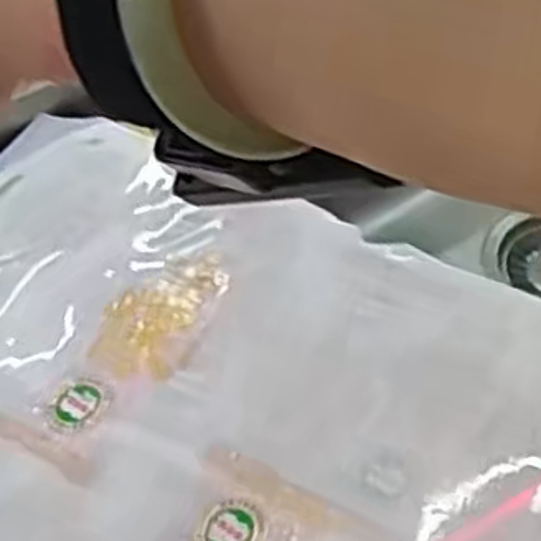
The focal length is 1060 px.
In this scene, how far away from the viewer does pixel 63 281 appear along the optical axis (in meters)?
0.627

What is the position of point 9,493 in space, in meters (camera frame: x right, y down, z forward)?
(-0.127, 0.108, 0.551)

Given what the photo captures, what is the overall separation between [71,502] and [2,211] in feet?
0.797

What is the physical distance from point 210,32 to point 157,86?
16mm

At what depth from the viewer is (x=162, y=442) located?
0.559 m

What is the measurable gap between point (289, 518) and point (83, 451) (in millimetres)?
118

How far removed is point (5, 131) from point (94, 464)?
0.890ft

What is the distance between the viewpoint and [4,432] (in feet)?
1.884

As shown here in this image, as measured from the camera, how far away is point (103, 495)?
54.4cm

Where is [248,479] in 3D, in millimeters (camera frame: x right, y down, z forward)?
(-10, 100, 531)

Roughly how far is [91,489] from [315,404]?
117 millimetres

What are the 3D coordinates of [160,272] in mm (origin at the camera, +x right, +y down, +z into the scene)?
(-63, 1, 628)

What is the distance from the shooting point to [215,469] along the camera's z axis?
545 millimetres

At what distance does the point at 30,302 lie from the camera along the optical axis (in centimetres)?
62.2

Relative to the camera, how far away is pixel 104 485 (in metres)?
0.548

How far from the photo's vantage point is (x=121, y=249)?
25.40 inches

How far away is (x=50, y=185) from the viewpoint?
723mm

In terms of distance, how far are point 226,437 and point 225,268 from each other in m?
0.117
